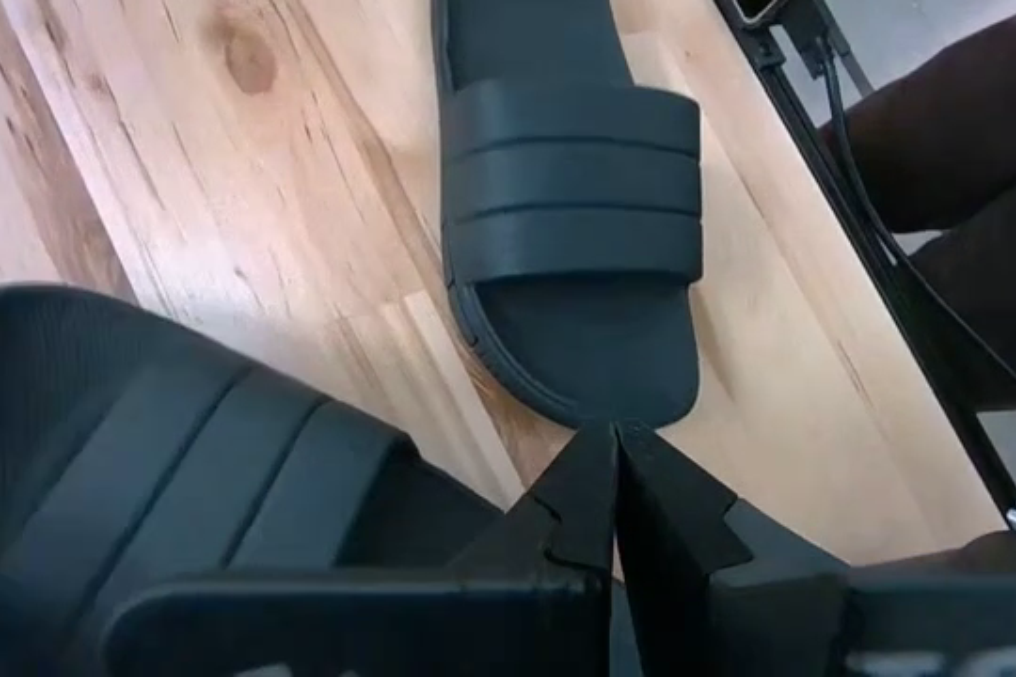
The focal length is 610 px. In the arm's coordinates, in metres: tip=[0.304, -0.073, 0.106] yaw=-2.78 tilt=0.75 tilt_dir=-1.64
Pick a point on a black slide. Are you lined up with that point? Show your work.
Black slide: pixel (170, 469)
Where the gripper would land, going straight down: (488, 494)
Gap right in the picture ≈ -0.085 m
Gap up in the picture ≈ 0.001 m
Picture right, in the arm's axes = (cos(yaw), sin(yaw)) = (cos(-2.78), sin(-2.78)) = (-0.935, -0.354)
Picture up, in the arm's axes = (-sin(yaw), cos(yaw)) = (0.354, -0.935)
Move = gap right × picture right + gap up × picture up = -0.085 × (-0.935, -0.354) + 0.001 × (0.354, -0.935) = (0.080, 0.029) m
New position = tip + move = (0.304, -0.073) + (0.080, 0.029) = (0.384, -0.044) m
Distance to move = √(0.080² + 0.029²) = 0.085 m
Lined up (within 0.02 m)? 0.085 ≥ 0.02, so no
